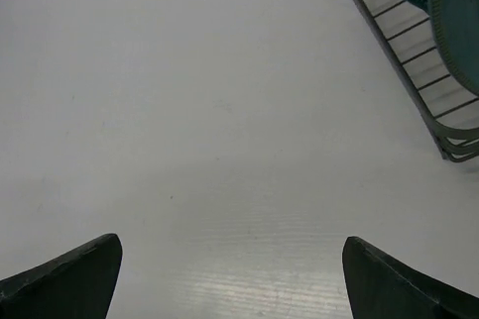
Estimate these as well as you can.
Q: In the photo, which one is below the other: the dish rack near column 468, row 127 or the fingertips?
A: the fingertips
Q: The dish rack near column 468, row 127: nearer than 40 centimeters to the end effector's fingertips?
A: yes
